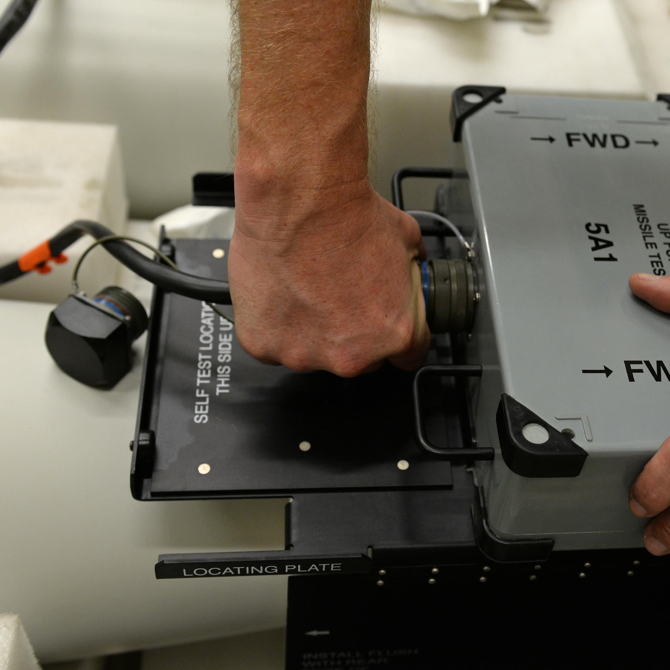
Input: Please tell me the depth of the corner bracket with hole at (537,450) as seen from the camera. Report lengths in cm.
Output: It's 53 centimeters away.
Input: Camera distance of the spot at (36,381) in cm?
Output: About 67 centimeters.
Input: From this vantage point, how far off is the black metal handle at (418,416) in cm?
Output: Looks like 59 centimeters.
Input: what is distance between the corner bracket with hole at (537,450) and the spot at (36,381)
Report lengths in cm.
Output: Roughly 34 centimeters.
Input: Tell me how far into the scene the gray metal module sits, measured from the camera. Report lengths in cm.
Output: Around 59 centimeters.
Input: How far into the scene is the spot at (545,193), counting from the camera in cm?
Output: The spot at (545,193) sits about 65 centimeters away.
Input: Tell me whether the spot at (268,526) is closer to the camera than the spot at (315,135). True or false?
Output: False
